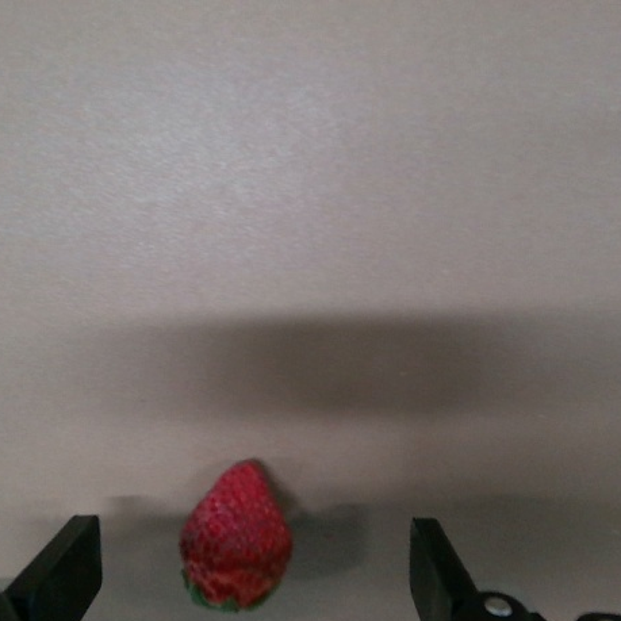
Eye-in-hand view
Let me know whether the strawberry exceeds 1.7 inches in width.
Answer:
No
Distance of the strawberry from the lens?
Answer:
5.6 inches
